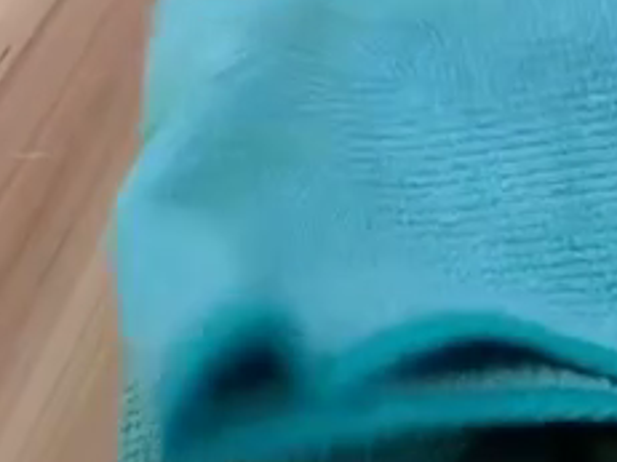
**I'd like to know which is nearer the camera: pixel [524, 60] or pixel [572, 449].
[a] pixel [524, 60] [b] pixel [572, 449]**
b

**Check whether the distance from the camera to pixel [431, 188] is below 0.08 m.
[a] Yes [b] No**
b

**Report the depth value at pixel [81, 281].
[a] 0.205 m [b] 0.135 m**
b

**Can you tell me which is farther away, pixel [201, 177] or pixel [52, 150]?
[a] pixel [201, 177] [b] pixel [52, 150]**
b

**What distance is pixel [297, 241] from the camera at?
[a] 0.065 m [b] 0.104 m**
b

